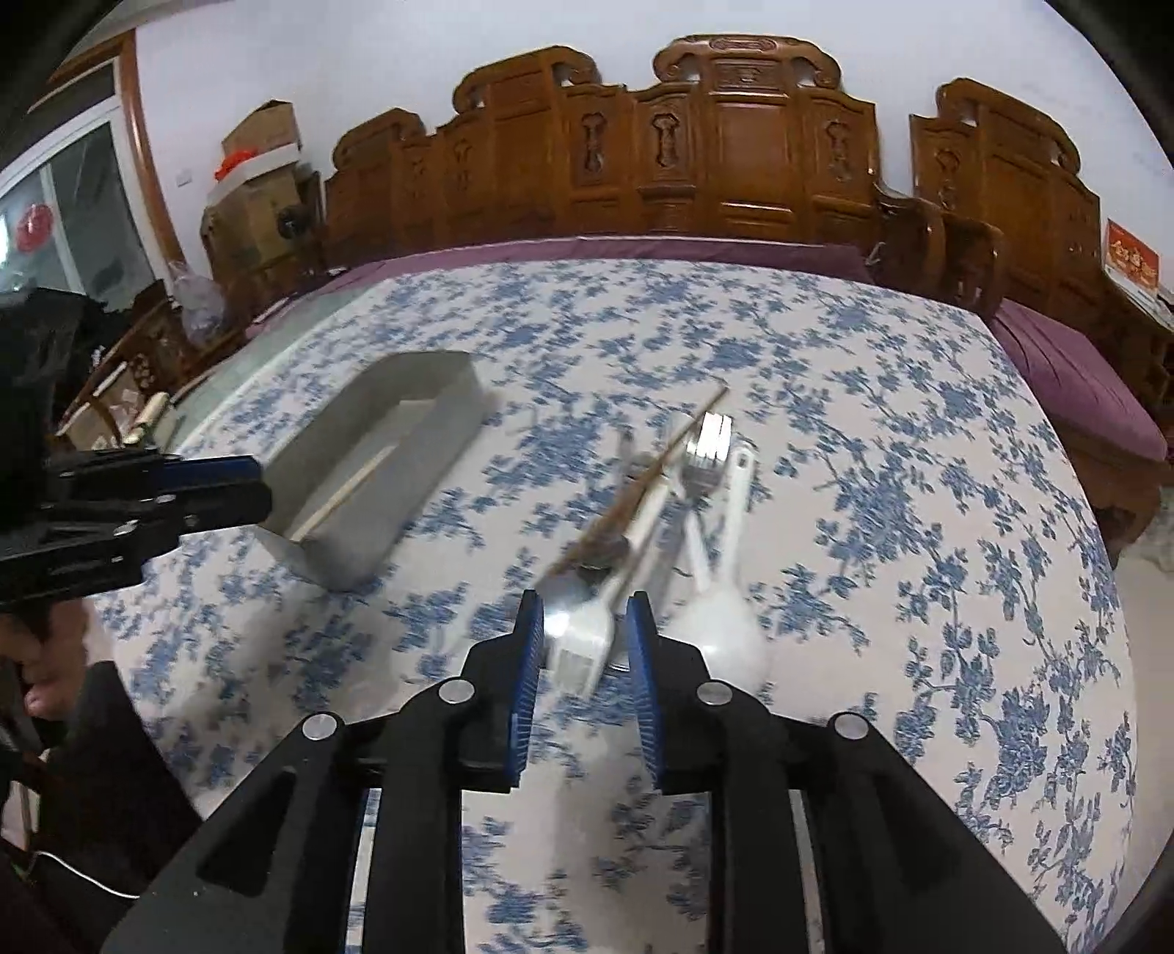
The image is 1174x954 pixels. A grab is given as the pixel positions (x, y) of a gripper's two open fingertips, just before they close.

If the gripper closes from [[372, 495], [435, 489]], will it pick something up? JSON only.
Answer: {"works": true}

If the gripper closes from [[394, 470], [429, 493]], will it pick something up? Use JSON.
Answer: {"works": true}

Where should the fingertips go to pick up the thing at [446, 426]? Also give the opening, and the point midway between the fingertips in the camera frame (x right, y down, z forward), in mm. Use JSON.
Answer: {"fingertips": [[249, 573], [306, 532]], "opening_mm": 56, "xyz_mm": [-219, 41, 267]}

